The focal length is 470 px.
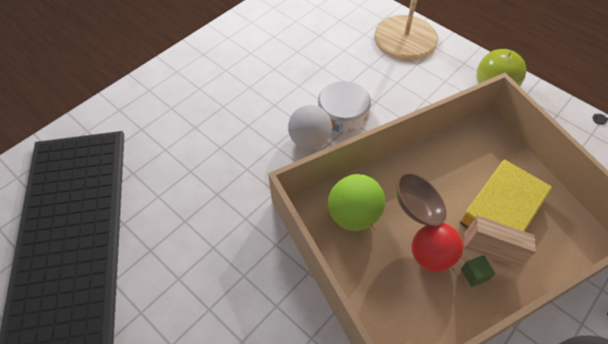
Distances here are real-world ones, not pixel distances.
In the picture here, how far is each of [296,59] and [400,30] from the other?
20.1 centimetres

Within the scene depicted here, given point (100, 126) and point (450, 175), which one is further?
point (100, 126)

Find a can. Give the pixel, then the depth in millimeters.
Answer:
[345, 105], 726 millimeters

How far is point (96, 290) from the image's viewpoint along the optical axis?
58.3 cm

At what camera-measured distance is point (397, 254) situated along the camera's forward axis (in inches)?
24.43

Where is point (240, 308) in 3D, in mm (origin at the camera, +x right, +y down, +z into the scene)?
(-80, 172, 585)

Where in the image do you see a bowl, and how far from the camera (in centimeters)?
[420,200], 61.2 centimeters

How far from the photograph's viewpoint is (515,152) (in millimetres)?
713

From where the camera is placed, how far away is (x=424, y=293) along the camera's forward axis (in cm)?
59.0

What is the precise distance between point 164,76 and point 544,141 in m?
0.621

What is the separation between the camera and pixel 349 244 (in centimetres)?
63.0

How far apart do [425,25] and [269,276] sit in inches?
21.70

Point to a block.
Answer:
(499, 241)

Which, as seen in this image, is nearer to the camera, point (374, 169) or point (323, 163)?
point (323, 163)

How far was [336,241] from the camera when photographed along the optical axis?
2.073 feet

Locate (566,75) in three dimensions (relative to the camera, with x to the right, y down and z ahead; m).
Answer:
(1.043, -0.384, 1.827)

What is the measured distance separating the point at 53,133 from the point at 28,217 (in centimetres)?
16.1

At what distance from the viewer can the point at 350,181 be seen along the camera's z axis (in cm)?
59.9

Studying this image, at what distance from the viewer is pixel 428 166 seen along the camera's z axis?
2.294ft

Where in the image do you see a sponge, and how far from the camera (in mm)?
(508, 198), 628 mm
